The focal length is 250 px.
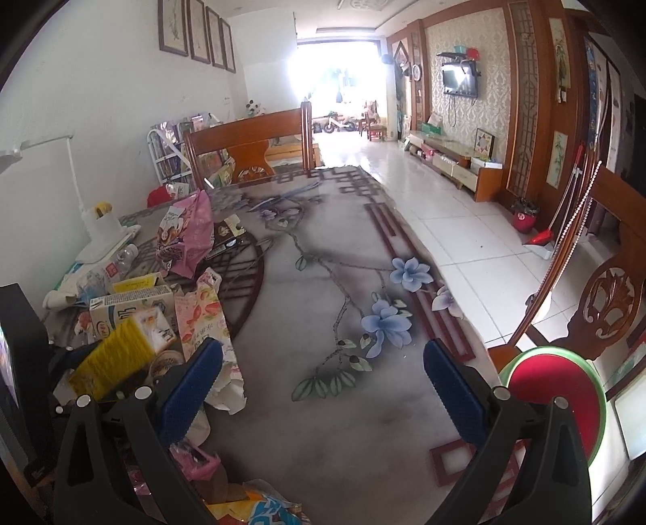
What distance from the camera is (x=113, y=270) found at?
34.6 cm

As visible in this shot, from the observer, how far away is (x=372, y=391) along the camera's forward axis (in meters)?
0.201

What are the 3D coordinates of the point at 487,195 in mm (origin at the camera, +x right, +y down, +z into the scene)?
(1688, -794, 2068)

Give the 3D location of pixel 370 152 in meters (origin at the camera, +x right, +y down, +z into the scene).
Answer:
(0.757, -1.923, 3.628)

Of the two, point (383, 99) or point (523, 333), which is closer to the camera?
point (523, 333)

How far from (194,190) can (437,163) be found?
9.237ft

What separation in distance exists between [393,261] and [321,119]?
17.028 feet

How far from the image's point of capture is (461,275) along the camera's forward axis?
136.9 cm

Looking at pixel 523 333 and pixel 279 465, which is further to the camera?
pixel 523 333

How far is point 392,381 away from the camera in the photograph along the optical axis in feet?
0.678

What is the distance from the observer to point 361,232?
0.400 meters

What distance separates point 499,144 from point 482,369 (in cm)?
281.8

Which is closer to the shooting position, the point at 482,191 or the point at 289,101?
the point at 482,191

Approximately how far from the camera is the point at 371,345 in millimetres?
241

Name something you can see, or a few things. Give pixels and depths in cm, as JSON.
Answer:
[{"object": "table", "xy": [323, 303], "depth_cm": 29.1}]

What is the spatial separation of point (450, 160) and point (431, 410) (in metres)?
2.961

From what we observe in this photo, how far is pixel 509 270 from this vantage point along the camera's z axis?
133.8 cm

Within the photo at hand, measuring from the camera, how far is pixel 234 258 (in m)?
0.384
